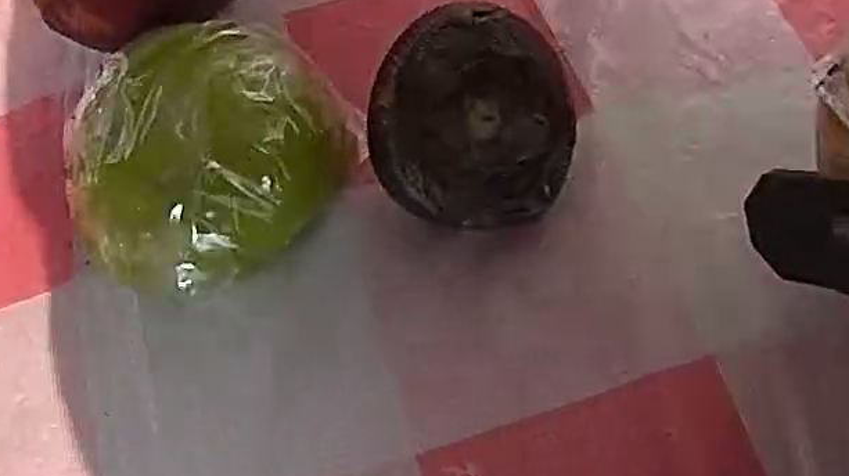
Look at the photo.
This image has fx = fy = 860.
What's the minimum gripper opening that fits around the dark round fruit near x=475, y=126 in cm? A rough figure will do. Digits only.
=> 4
Tell me how far into the scene the dark round fruit near x=475, y=126 sits, measured from the camera. Report lengths in cm. A rough figure will do. Digits only.
=> 15
